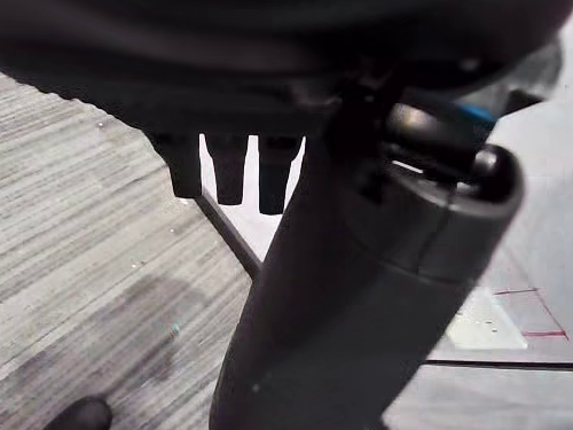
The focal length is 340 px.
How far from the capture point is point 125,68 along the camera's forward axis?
5.0 cm

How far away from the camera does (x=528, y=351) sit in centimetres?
39.4

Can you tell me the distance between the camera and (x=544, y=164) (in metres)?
0.288

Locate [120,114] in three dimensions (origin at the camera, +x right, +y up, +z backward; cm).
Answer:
(-3.3, 2.0, -6.7)

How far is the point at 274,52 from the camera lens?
0.049 metres

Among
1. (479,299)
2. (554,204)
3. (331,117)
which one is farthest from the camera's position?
(479,299)

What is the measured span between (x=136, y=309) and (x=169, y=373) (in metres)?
0.127

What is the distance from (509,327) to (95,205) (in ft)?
2.200

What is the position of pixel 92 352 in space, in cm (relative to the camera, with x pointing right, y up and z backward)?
(-32.1, -22.7, -55.0)

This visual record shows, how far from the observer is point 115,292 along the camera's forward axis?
598mm

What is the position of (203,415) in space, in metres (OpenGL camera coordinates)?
(-0.148, -0.357, -0.597)

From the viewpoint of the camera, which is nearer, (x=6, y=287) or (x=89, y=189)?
(x=6, y=287)

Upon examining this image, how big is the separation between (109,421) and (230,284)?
0.308 meters

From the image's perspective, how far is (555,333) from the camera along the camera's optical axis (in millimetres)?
363

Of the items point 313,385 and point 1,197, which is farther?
point 1,197

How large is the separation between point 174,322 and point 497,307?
513 millimetres

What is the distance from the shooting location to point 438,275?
0.183 ft

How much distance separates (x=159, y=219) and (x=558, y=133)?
2.050 feet

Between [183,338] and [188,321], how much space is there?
3.2 centimetres

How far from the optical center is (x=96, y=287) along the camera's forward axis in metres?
0.587

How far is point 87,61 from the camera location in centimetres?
4.9

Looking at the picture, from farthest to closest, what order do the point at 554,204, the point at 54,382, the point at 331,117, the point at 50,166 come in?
1. the point at 50,166
2. the point at 54,382
3. the point at 554,204
4. the point at 331,117

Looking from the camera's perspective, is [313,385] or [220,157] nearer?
[313,385]
